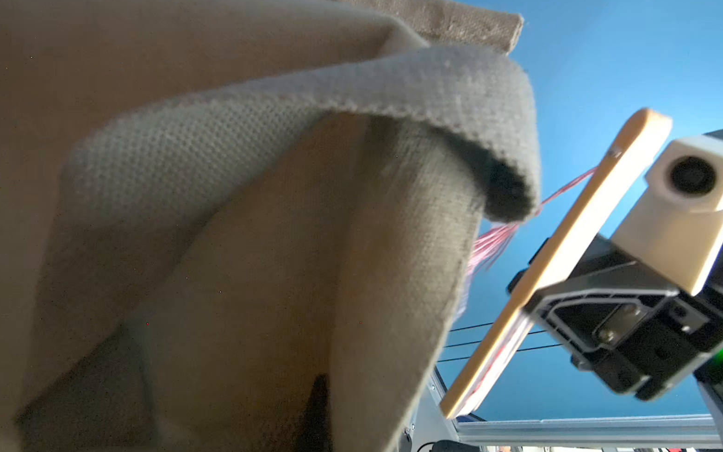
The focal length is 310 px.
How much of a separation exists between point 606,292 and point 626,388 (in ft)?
0.217

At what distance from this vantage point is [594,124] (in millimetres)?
522

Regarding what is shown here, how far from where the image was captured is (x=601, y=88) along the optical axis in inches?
19.76

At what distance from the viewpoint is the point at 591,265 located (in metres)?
0.204

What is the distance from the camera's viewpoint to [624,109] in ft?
1.643

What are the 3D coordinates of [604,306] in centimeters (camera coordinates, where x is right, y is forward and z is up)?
(14.8, 20.4, -4.6)

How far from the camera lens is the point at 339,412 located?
7.3 cm

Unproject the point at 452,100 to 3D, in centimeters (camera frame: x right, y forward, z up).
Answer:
(1.6, 5.5, 2.1)

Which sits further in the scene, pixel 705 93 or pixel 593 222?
pixel 705 93

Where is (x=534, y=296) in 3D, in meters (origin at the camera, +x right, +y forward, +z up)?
(0.097, 0.184, -0.037)

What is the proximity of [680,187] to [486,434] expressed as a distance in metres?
0.797

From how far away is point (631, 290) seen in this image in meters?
0.187

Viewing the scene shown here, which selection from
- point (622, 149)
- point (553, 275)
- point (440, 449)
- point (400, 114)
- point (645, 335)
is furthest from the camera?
point (440, 449)

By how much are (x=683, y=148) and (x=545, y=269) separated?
10.0cm

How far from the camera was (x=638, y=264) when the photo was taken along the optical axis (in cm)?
20.7

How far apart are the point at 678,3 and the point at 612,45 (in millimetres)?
73

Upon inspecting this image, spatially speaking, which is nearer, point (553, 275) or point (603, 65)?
point (553, 275)

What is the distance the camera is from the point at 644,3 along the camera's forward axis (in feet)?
1.481

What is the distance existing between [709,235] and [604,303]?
0.195ft

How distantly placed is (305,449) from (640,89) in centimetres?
64.1

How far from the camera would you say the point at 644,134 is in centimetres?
14.7

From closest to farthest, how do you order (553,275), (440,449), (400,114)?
(400,114)
(553,275)
(440,449)
